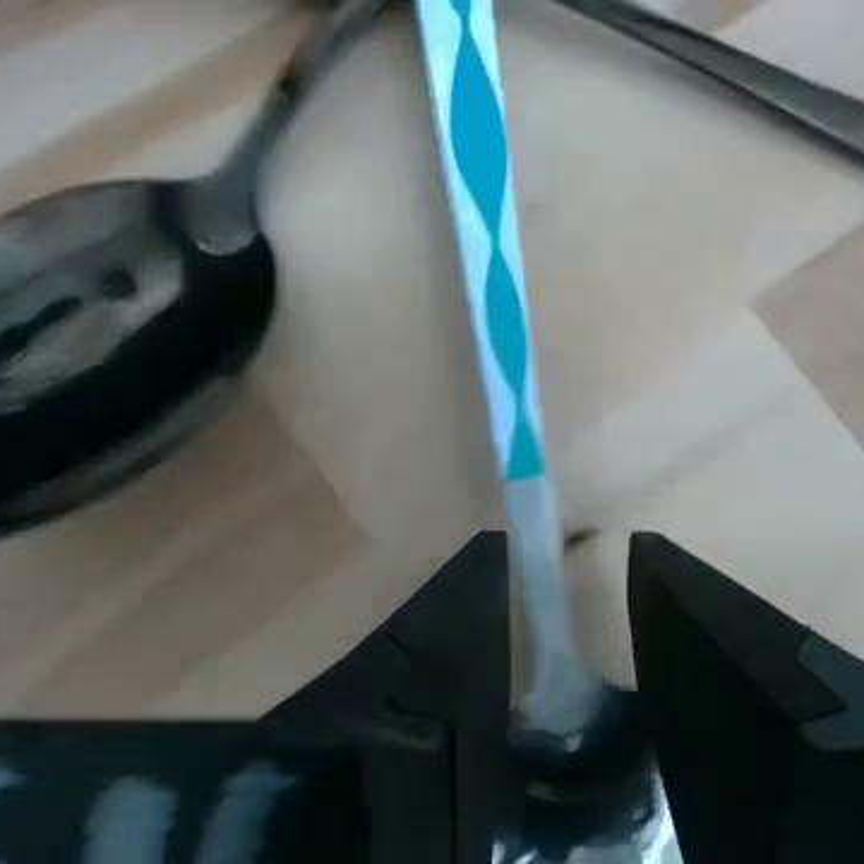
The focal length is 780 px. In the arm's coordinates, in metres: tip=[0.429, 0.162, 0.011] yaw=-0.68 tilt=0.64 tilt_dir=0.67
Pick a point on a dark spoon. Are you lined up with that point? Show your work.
Dark spoon: pixel (51, 380)
Going straight down, the gripper lands at: (559, 572)
Error right in the picture ≈ -0.070 m
Error up in the picture ≈ 0.022 m
Picture right, in the arm's axes = (cos(yaw), sin(yaw)) = (cos(-0.68), sin(-0.68)) = (0.778, -0.629)
Picture up, in the arm's axes = (-sin(yaw), cos(yaw)) = (0.629, 0.778)
Move = error right · picture right + error up · picture up = -0.070 · (0.778, -0.629) + 0.022 · (0.629, 0.778) = (-0.041, 0.061) m
New position = tip + move = (0.429, 0.162) + (-0.041, 0.061) = (0.388, 0.223) m
Distance to move = √((-0.041)² + 0.061²) = 0.073 m
Lined up (within 0.02 m)? 0.073 ≥ 0.02, so no
